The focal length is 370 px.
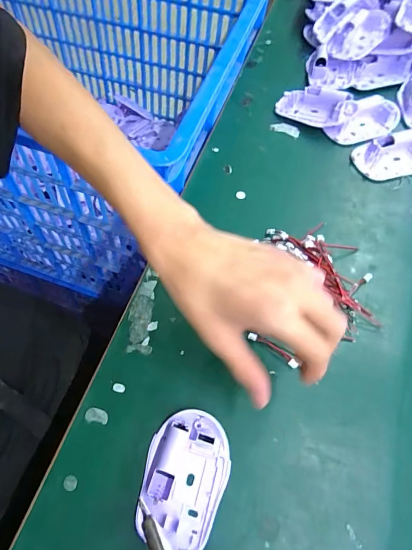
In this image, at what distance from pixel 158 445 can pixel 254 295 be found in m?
0.15

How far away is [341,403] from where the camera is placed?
0.32 m

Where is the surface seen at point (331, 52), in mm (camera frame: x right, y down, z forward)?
(162, -298, 516)

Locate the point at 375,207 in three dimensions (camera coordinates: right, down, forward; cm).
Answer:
(18.0, -7.4, 42.4)

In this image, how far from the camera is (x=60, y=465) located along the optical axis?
0.28 meters

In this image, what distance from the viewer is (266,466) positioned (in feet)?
0.97

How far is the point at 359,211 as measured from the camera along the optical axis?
42.1 centimetres

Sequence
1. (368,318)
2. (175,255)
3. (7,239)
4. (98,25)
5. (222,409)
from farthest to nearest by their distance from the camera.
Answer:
1. (98,25)
2. (7,239)
3. (368,318)
4. (222,409)
5. (175,255)

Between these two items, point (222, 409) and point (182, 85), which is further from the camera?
point (182, 85)

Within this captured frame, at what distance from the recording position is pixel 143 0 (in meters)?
0.65

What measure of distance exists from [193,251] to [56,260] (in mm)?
479

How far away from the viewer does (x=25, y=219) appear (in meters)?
0.54

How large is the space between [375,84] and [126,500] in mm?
564

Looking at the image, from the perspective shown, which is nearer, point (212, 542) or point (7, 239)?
point (212, 542)

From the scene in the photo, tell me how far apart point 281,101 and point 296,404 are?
1.244ft

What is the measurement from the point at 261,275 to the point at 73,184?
29.0 centimetres

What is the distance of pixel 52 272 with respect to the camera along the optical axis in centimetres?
70.1

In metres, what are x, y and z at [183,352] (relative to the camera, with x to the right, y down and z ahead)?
(-0.023, 0.070, 0.331)

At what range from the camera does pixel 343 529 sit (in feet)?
0.91

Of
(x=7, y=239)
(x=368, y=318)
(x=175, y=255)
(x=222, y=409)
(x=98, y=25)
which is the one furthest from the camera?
(x=98, y=25)

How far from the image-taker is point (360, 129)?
0.48 m

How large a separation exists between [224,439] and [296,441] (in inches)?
2.36
